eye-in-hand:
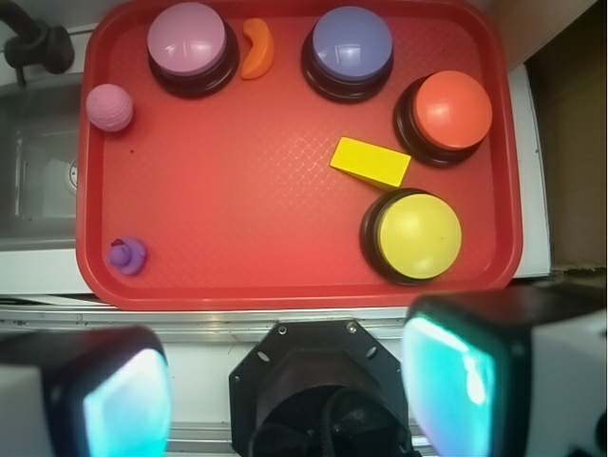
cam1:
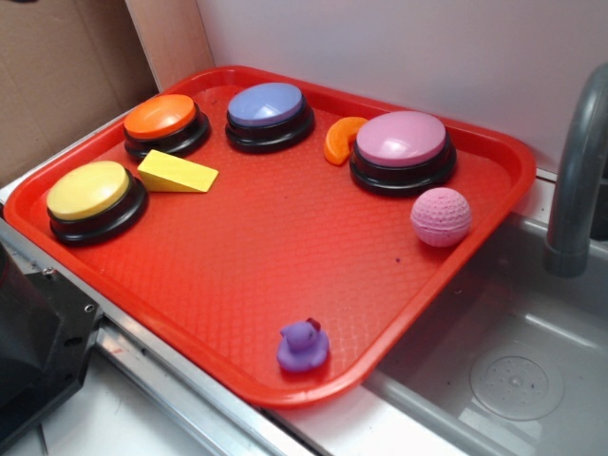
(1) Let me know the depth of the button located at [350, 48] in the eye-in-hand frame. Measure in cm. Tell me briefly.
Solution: Around 26.9 cm.
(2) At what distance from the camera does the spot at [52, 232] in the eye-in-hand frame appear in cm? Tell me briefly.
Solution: Depth: 30.6 cm.
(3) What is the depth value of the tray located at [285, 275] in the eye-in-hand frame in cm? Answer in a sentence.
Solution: The depth is 28.8 cm.
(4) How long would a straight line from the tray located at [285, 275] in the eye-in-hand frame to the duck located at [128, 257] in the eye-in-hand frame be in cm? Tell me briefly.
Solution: About 13.9 cm apart.
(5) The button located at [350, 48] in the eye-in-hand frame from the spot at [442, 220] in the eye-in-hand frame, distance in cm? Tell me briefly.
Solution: About 16.8 cm, straight-line.
